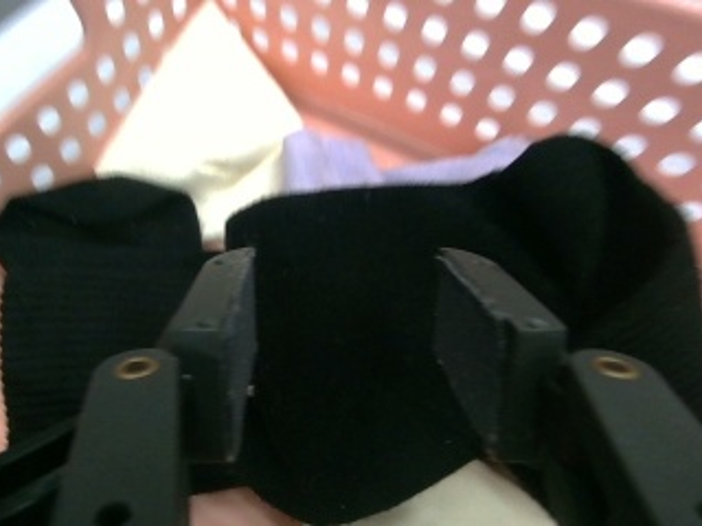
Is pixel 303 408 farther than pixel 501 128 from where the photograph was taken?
No

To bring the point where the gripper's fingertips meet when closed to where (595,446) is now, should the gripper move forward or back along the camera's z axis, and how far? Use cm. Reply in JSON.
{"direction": "back", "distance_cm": 5.3}

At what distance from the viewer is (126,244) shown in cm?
16.3

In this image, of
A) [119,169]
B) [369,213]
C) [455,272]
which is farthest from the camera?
[119,169]

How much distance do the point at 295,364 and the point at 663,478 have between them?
0.107 metres

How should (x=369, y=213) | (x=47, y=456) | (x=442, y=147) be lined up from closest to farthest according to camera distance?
(x=47, y=456) → (x=369, y=213) → (x=442, y=147)

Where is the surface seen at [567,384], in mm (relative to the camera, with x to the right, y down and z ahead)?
(30, 17, 70)

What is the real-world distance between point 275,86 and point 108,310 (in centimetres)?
10.9

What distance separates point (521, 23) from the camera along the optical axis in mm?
152

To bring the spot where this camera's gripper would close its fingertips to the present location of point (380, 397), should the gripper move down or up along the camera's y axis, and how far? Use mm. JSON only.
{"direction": "down", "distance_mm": 35}

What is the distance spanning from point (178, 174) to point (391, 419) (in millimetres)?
117

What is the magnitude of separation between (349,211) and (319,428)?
0.228ft

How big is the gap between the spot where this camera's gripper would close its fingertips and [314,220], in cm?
5.1

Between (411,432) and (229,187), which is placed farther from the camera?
(229,187)

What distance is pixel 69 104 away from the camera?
0.537ft

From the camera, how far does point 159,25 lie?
0.186 metres

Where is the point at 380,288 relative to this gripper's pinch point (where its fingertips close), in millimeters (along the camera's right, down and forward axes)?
(10, 2, 41)

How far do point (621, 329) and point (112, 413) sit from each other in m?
0.104

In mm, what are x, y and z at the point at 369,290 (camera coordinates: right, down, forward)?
(6, 9, 154)

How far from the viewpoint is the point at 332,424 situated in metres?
0.143

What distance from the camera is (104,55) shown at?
169 mm

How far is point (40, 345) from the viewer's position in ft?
0.433

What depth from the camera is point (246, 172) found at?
0.606 feet

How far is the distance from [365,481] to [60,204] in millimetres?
141

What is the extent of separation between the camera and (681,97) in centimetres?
14.9

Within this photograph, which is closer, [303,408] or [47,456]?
[47,456]

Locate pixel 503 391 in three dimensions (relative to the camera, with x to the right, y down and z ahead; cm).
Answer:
(2.3, 2.0, 7.5)
